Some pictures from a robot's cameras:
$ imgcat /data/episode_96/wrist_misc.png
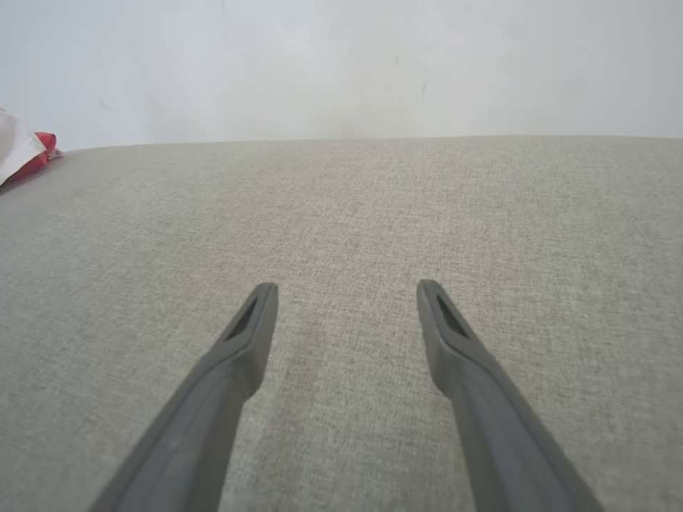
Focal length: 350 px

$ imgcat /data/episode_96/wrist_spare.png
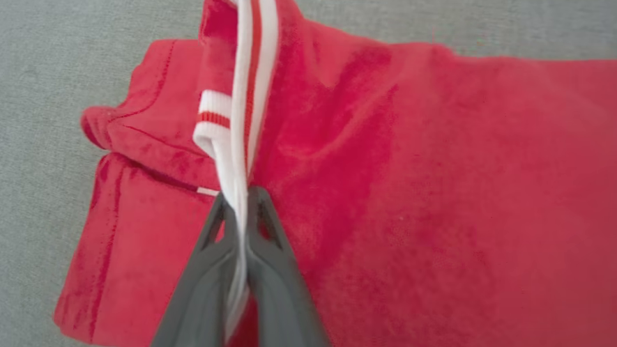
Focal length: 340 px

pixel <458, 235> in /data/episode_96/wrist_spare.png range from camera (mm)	138
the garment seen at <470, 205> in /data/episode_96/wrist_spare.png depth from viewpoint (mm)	139
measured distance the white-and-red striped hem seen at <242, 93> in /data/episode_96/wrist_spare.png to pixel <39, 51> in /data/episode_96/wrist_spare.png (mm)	224
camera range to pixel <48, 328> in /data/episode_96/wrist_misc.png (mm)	162
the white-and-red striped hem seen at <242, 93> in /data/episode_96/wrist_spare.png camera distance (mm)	98
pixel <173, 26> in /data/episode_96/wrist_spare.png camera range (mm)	204
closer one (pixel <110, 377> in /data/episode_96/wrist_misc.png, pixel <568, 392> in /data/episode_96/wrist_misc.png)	pixel <568, 392> in /data/episode_96/wrist_misc.png
